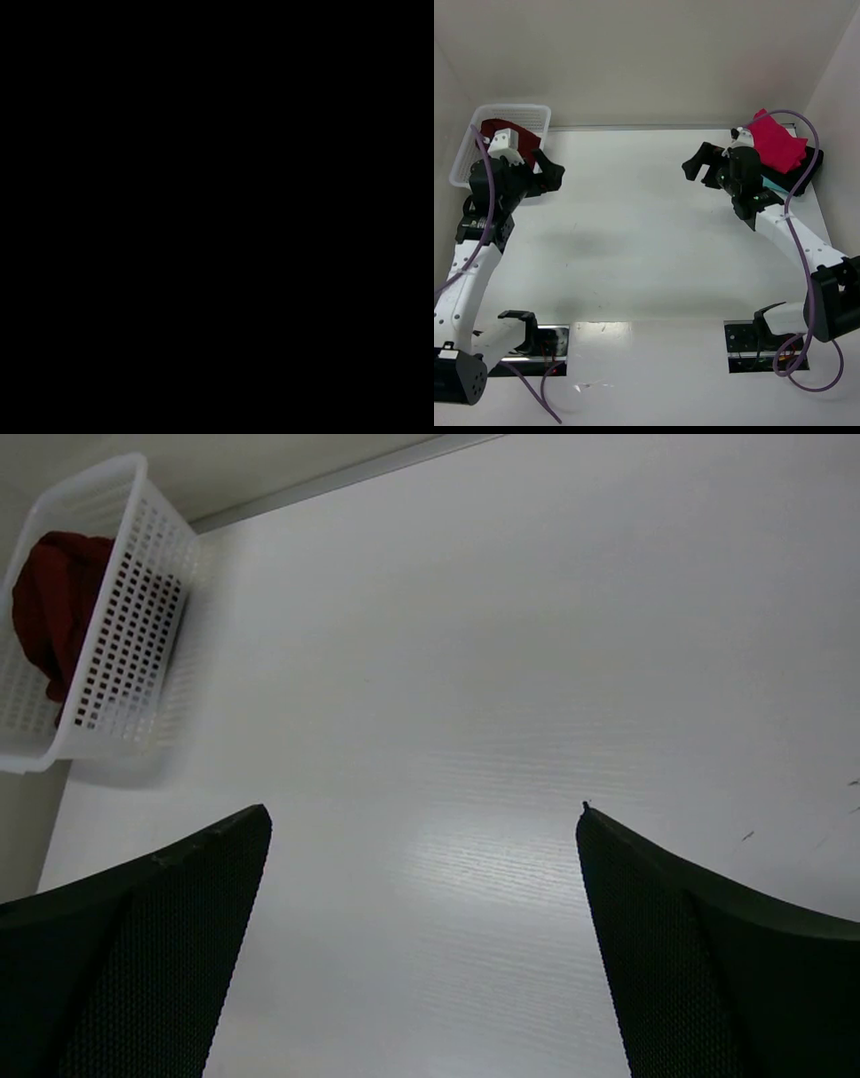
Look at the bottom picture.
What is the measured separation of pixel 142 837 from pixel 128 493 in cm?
39.0

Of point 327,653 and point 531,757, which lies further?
point 327,653

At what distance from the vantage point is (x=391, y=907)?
37.9cm

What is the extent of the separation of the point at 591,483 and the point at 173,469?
1.568 ft

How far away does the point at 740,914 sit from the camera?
7.6cm

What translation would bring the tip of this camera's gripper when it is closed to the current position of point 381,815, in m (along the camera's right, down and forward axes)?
(-0.041, 0.030, 0.256)

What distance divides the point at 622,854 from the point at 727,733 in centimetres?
22.3

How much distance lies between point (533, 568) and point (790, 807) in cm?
23.3

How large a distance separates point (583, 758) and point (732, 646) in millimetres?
109

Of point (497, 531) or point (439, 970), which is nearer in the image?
point (439, 970)

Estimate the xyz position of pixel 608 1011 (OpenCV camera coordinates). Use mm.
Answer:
(93, 145, 293)

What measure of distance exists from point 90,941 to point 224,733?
0.48 meters

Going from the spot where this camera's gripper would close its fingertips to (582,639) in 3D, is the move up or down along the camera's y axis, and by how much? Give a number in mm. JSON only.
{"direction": "up", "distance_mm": 96}

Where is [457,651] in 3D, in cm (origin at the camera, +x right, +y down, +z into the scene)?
(1.2, -7.7, 40.7)

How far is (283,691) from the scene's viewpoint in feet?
1.63

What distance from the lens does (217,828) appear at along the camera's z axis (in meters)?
0.12

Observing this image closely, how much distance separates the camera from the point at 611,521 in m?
0.37

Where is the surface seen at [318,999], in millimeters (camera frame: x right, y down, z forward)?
(-93, 185, 391)

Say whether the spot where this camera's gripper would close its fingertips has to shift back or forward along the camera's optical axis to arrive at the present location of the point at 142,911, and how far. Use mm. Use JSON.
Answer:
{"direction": "back", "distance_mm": 61}

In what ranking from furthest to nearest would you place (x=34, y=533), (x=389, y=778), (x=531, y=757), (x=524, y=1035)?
(x=34, y=533)
(x=389, y=778)
(x=531, y=757)
(x=524, y=1035)

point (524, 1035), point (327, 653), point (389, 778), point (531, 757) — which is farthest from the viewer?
point (327, 653)

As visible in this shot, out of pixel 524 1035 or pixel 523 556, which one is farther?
pixel 523 556

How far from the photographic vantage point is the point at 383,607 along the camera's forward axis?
18.07 inches

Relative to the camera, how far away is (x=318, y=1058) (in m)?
0.38

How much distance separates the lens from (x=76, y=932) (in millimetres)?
72

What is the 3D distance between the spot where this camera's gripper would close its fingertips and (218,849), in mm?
54

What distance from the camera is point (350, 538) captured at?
50.6 cm
